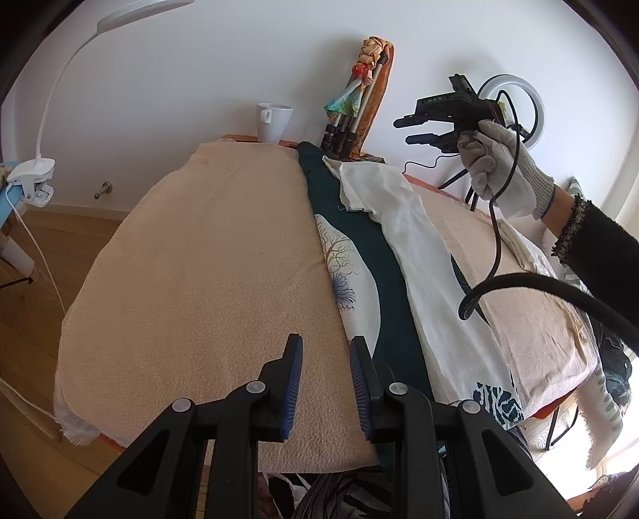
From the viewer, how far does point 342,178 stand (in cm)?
40.0

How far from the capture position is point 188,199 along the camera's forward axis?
278 mm

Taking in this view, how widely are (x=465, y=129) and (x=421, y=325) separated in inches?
10.86

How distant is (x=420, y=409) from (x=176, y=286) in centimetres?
21.0

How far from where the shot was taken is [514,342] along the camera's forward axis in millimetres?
263

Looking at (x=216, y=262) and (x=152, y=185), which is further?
(x=152, y=185)

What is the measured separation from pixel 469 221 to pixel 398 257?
385 millimetres

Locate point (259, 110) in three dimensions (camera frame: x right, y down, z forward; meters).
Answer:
(-0.140, -0.371, 0.449)

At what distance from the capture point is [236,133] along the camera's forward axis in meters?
0.55

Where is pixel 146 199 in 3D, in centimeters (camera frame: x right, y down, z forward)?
(-23.2, -10.1, 25.3)

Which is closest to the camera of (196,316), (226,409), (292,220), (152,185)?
(226,409)

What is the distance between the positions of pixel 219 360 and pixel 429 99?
401 mm

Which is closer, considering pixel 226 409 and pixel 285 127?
pixel 226 409

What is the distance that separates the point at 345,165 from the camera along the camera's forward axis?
18.49 inches

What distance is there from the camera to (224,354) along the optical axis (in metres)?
0.17

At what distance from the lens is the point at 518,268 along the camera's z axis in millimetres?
465

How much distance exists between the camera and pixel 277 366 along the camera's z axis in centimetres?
8.9

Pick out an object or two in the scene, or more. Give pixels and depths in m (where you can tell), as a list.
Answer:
- beige blanket [208, 272]: 0.214 m
- ring light [536, 100]
- clip lamp [34, 182]
